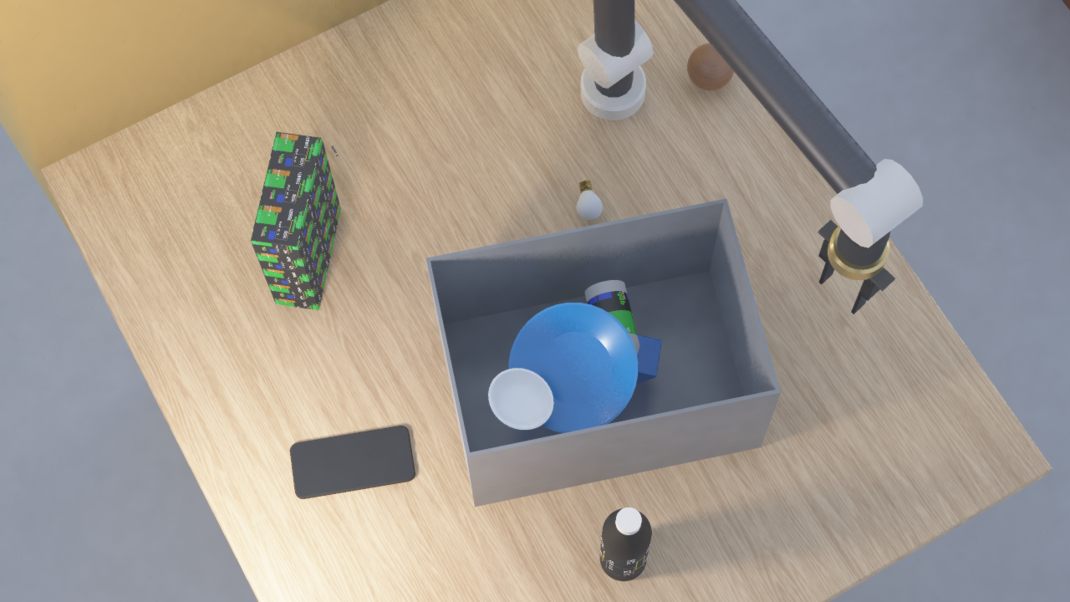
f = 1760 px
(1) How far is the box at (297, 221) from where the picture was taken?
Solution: About 2.18 m.
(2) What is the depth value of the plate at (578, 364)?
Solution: About 2.17 m.
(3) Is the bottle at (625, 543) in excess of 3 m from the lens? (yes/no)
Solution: No.
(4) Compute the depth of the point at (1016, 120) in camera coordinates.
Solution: About 3.43 m.
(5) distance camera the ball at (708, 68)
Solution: About 2.43 m.
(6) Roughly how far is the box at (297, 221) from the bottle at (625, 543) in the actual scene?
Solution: About 0.57 m.
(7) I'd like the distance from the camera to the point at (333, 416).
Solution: About 2.31 m.
